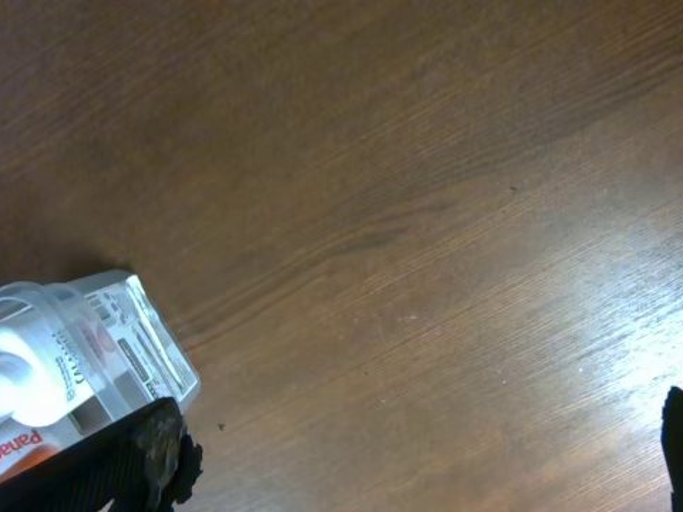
Q: How far is the white bottle at (24, 384) from where the fingertips are? Give it in inches. Digits only.
A: 10.0
